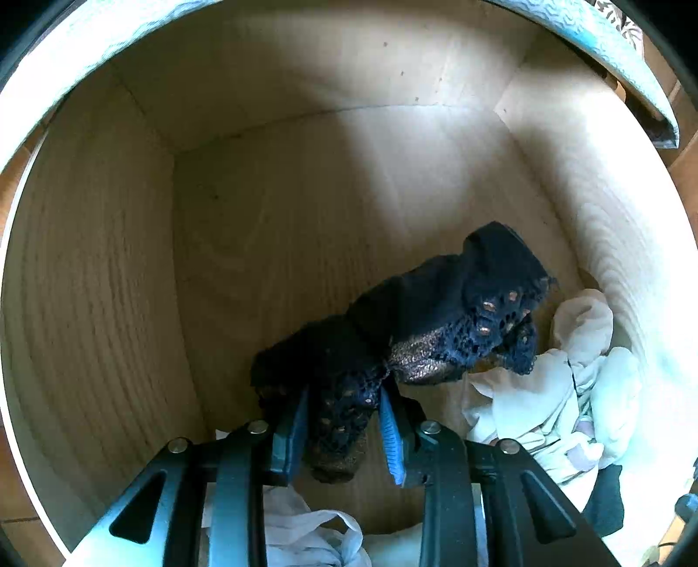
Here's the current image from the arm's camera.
* **farther of the spot at pixel [495, 216] and the spot at pixel [505, 415]:** The spot at pixel [495, 216].
* **depth offset the spot at pixel [183, 317] relative to the spot at pixel [476, 252]:** 2 inches.
* **the spot at pixel [168, 326] camera distance:** 6 inches.
